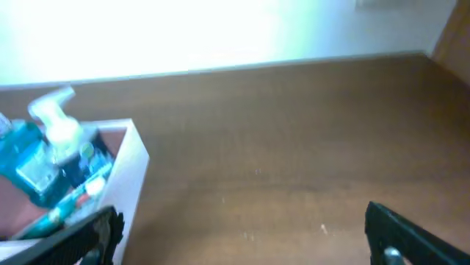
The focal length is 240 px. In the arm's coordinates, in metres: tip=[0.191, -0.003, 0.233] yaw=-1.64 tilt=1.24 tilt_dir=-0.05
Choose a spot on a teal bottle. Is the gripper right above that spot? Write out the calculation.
Teal bottle: at (26, 168)
Going straight down, the gripper lands: below the image
Gap right in the image ≈ -0.307 m
Gap up in the image ≈ 0.162 m
Image right, in the arm's axes = (cos(yaw), sin(yaw)) = (cos(-1.64), sin(-1.64)) = (-0.069, -0.998)
Image up, in the arm's axes = (-sin(yaw), cos(yaw)) = (0.998, -0.069)
Move = gap right · image right + gap up · image up = -0.307 · (-0.069, -0.998) + 0.162 · (0.998, -0.069) = (0.183, 0.295) m
Goal = tip + move = (0.191, -0.003) + (0.183, 0.295) = (0.374, 0.292) m
Distance to move = √(0.183² + 0.295²) = 0.347 m
Lined up (within 0.02 m)? 0.347 ≥ 0.02, so no
